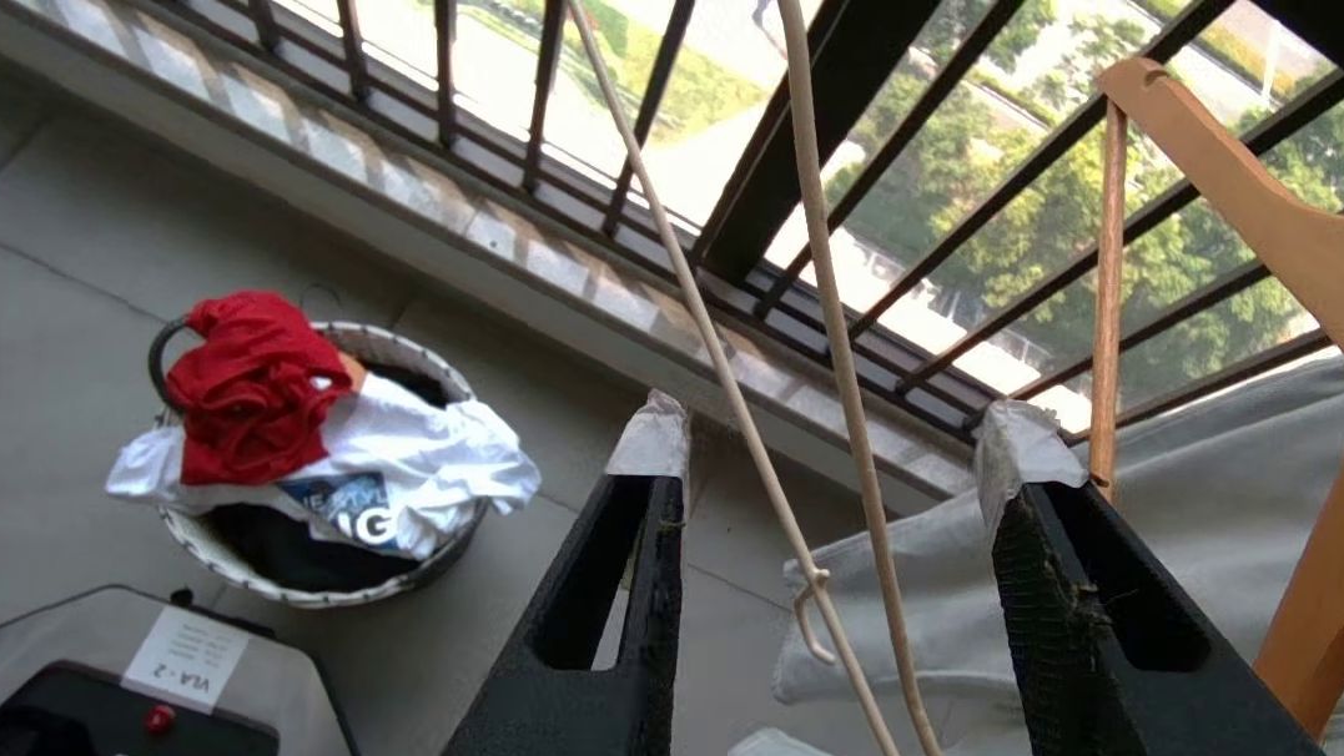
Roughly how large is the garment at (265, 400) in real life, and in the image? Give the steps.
Physical size ≈ 22.3 cm
Edges: (240, 291), (284, 477)
Size in pixels = √((284 − 240)² + (477 − 291)²) = 191 px
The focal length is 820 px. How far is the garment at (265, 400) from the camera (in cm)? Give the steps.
Distance = focal length × physical size / size in pixels = 820 × 22.3 / 191 = 95.7 cm
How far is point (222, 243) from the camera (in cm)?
131.7
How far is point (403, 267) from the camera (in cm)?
138.1
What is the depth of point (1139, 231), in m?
0.837
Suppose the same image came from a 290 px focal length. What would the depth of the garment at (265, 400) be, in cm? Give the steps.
Distance = focal length × physical size / size in pixels = 290 × 22.3 / 191 = 33.9 cm
